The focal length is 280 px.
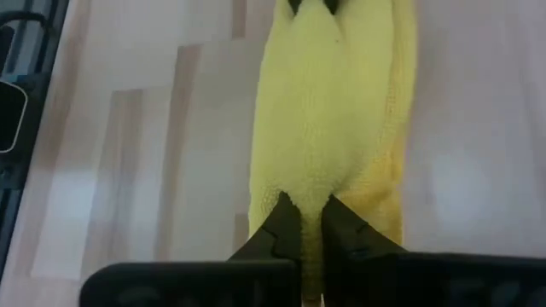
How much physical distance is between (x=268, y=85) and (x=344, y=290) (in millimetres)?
78

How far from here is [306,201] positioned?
95mm

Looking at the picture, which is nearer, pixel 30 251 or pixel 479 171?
pixel 479 171

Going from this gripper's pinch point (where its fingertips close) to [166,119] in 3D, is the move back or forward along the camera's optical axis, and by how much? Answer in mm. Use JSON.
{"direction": "forward", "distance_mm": 38}

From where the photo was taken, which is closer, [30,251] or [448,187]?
[448,187]

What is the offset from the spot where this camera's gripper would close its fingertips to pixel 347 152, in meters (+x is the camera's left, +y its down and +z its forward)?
(-0.017, -0.019, -0.008)

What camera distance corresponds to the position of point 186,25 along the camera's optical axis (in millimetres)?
160

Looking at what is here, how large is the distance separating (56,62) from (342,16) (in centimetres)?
18.4

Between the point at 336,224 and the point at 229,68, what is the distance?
10.2 centimetres

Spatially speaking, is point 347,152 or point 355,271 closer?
point 355,271

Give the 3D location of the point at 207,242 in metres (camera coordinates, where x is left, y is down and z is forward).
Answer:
(0.029, 0.040, 0.124)

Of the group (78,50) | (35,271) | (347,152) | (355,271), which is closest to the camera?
(355,271)

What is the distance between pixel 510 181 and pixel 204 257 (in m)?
0.126

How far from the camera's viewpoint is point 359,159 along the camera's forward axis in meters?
0.102

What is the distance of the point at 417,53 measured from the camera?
0.398 feet

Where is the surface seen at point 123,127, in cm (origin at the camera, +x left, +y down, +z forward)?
(8.4, -1.5, 15.5)

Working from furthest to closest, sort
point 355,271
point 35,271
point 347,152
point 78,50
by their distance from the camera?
point 78,50, point 35,271, point 347,152, point 355,271

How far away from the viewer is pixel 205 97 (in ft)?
0.473

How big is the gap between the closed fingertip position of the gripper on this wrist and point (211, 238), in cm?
4.6

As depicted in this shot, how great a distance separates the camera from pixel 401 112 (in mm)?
107

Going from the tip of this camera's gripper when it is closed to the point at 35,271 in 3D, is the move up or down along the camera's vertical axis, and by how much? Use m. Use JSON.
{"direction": "down", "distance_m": 0.043}

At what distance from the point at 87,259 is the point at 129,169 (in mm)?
49

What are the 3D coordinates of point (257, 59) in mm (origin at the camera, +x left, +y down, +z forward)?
(8, -49, 141)

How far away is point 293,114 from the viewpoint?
0.104 m

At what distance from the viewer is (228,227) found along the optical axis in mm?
124

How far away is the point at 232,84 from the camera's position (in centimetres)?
14.2
